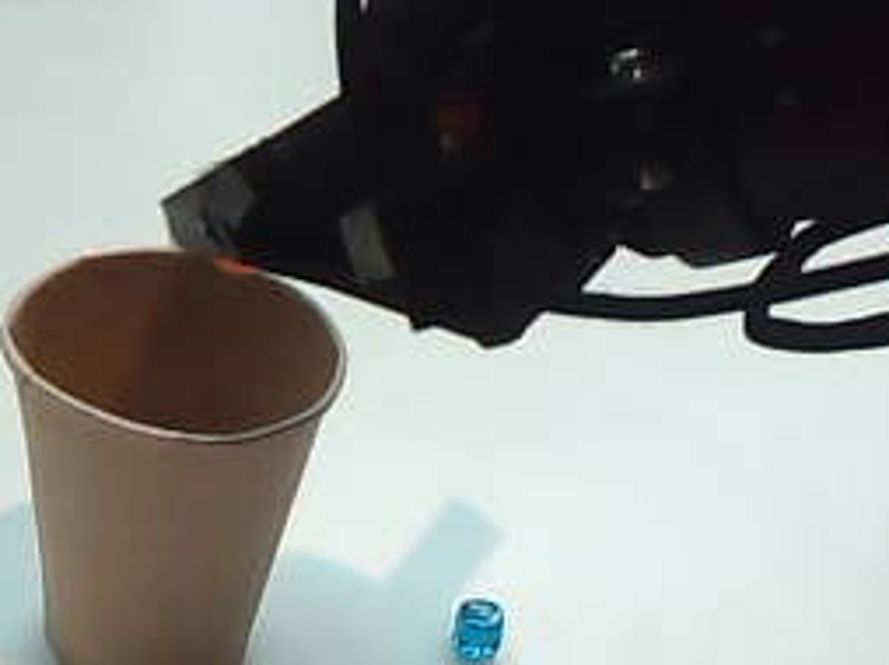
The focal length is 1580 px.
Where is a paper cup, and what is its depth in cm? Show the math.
Pixel: (173, 372)
Opposite edges: (32, 492), (305, 450)
Size in pixels = √((305 - 32)² + (492 - 450)²) = 276 px
Real size ≈ 6.3 cm
Depth = focal length · real size / size in pixels = 1580 · 6.3 / 276 = 36.1 cm
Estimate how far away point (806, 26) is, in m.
0.226
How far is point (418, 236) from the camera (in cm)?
25.6
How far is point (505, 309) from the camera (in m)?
0.254
